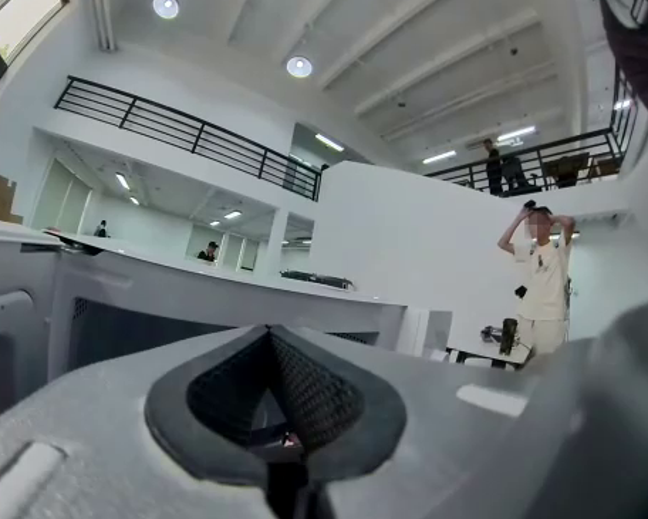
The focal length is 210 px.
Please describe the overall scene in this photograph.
The photograph shows a bright, white-walled interior with a high ceiling and upper levels bordered by black railings. A person in light-coloured clothing stands on the right with both hands raised to the head, near a small table holding dark objects. Grey surfaces and a dark, pointed fixture with a mesh-like texture fill the foreground.
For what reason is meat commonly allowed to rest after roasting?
Resting helps the meat retain its juices when it is carved.
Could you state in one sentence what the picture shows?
The picture shows a wide-angle view of a spacious white indoor area, with a dark gripper-like fixture in the foreground and several people in the background.
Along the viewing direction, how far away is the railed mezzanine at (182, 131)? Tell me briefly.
It's about 2.97 m away.
